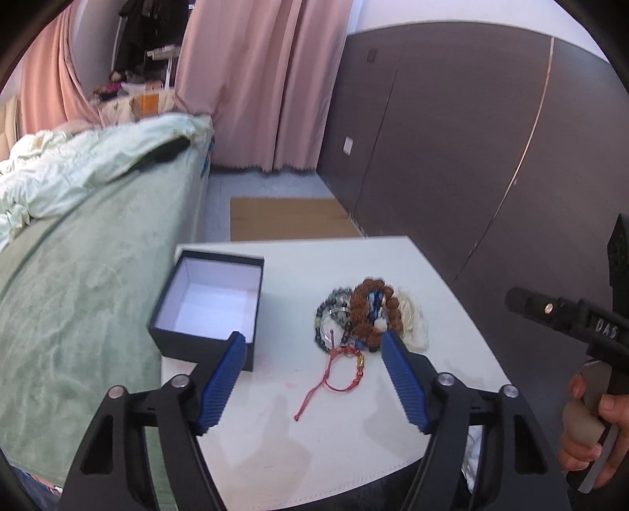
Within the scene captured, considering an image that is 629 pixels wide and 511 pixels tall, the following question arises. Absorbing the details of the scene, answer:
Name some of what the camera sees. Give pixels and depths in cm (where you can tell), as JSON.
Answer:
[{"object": "white table", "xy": [298, 431], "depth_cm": 19.7}, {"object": "red cord bracelet", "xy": [337, 373]}, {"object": "brown bead bracelet", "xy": [373, 310]}, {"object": "dark wall panel", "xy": [451, 137], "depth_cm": 67.0}, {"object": "open black box", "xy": [212, 306], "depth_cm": 28.3}, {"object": "dark bead strand", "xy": [319, 335]}]

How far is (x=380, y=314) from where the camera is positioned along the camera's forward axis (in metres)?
0.30

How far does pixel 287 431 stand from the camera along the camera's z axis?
19.6 centimetres

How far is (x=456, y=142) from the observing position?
657mm

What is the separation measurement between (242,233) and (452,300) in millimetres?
1004

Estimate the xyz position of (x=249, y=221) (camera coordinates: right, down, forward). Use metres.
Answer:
(-0.346, -0.252, 1.228)

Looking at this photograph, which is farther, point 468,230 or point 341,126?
point 341,126

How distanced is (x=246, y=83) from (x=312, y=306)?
151.3 cm

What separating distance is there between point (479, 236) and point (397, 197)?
0.46 meters

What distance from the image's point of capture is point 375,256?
0.42 meters

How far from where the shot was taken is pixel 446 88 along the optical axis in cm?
61.8

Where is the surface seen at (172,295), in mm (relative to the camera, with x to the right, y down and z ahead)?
(-160, 29, 238)

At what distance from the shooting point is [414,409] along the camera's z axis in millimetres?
68

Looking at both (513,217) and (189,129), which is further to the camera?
(189,129)

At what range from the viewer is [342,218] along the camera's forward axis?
4.624ft

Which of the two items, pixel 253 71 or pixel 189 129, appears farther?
pixel 253 71

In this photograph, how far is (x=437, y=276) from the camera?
0.42m

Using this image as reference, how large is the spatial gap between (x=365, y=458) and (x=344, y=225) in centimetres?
125.1
